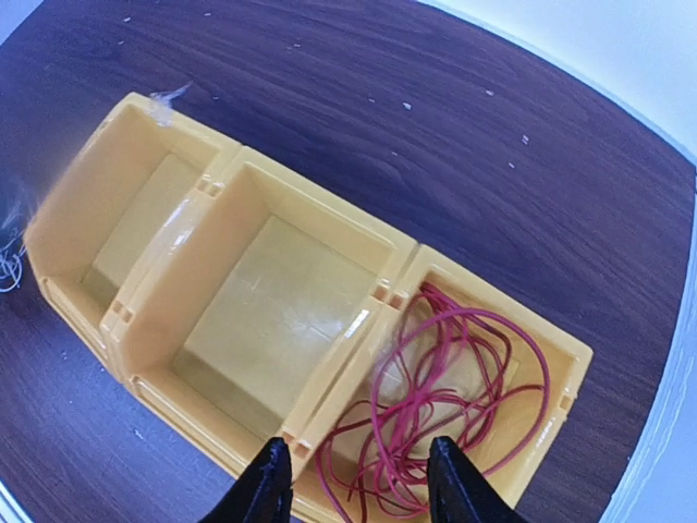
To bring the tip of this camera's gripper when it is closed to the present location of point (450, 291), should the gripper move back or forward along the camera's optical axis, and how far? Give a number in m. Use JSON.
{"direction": "forward", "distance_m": 0.099}

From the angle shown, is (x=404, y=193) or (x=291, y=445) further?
(x=404, y=193)

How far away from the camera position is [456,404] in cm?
23.6

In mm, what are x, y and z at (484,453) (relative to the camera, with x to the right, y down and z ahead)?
(85, 127, 209)

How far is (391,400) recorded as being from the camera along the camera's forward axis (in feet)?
0.783

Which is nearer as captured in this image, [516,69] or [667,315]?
[667,315]

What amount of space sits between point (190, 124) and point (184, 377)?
0.177 m

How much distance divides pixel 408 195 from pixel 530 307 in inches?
5.13

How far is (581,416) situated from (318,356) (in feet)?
0.695

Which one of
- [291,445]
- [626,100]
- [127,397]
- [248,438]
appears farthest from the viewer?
[626,100]

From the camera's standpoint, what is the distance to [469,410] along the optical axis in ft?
0.770

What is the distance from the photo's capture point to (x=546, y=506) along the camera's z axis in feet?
0.709

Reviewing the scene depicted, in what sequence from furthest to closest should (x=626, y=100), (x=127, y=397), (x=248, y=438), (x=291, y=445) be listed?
(x=626, y=100)
(x=127, y=397)
(x=248, y=438)
(x=291, y=445)

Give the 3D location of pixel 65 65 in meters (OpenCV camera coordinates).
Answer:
(-0.398, -0.267, 0.353)

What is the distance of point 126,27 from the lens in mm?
365

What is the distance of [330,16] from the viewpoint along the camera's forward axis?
0.351 m

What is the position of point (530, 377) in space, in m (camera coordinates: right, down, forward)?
(0.127, 0.085, 0.235)

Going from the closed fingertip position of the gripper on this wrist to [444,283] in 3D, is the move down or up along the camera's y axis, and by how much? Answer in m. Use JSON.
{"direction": "up", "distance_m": 0.042}

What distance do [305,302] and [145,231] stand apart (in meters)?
0.151

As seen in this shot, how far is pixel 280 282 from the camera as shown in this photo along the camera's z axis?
26.3 centimetres

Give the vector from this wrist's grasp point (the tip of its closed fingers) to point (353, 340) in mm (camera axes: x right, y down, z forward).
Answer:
(-2, -15, 86)

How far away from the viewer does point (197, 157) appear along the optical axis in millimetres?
251

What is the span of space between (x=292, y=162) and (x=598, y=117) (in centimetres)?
32.1

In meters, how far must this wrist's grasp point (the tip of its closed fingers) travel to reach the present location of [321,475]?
0.147

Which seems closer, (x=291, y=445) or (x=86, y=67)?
(x=291, y=445)

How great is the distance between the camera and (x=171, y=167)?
0.291 metres

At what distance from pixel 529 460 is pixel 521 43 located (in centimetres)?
41.1
